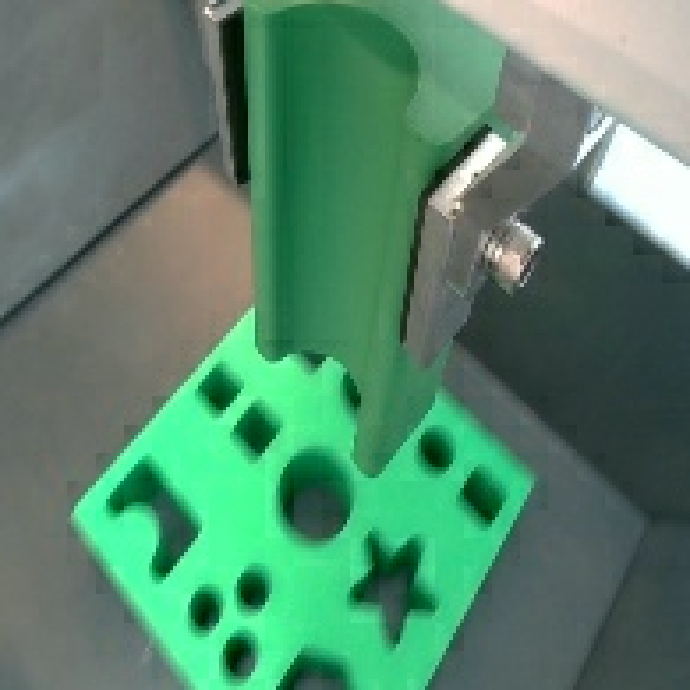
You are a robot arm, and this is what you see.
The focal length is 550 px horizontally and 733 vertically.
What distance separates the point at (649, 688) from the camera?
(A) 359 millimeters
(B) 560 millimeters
A
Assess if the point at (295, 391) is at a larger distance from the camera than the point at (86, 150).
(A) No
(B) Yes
A
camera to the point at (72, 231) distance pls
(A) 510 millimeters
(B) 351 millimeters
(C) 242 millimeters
A
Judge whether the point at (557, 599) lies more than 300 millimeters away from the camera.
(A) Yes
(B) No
A
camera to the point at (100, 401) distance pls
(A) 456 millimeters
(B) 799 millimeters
A
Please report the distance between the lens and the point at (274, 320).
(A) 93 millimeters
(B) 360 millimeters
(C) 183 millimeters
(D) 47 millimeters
C
